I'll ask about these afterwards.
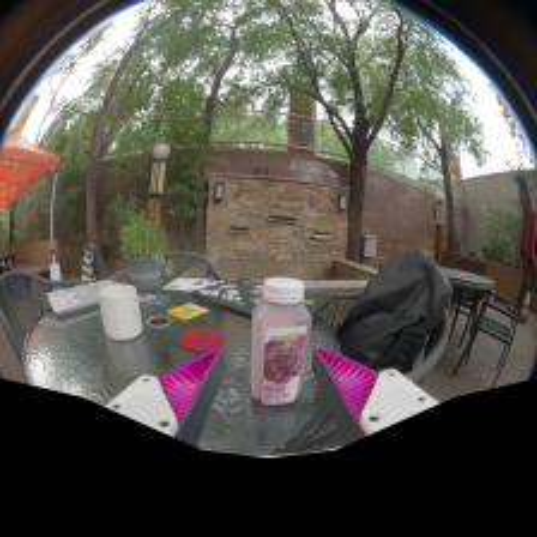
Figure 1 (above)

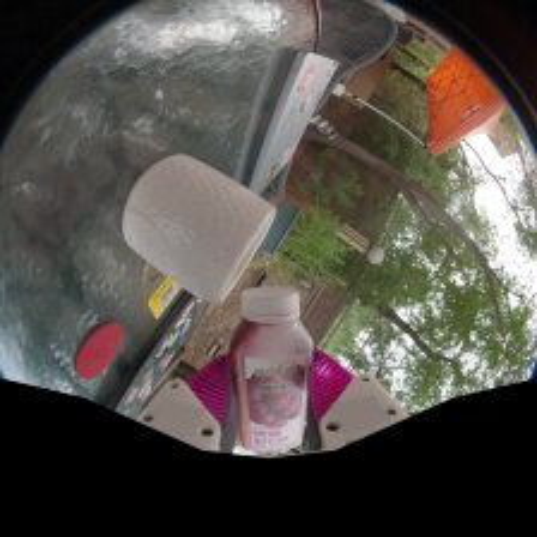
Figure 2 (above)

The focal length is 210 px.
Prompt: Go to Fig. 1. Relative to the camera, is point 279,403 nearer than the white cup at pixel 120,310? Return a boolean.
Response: true

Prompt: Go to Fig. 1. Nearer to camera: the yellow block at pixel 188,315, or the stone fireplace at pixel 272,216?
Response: Looks like the yellow block.

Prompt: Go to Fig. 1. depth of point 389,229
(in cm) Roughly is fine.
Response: Its depth is about 365 centimeters.

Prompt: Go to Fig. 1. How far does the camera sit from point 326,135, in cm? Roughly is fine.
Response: 338 centimeters.

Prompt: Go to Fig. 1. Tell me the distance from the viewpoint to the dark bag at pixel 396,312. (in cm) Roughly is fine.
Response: It's 46 centimeters away.

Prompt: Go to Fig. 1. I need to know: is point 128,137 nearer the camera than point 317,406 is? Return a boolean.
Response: false

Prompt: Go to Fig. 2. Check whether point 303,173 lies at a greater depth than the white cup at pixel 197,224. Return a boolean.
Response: true

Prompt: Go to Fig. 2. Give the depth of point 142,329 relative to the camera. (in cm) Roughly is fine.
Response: Around 28 centimeters.

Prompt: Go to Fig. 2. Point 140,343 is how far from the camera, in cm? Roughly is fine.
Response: Approximately 29 centimeters.

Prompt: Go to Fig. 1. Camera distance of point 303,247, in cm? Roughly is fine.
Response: Somewhere near 355 centimeters.

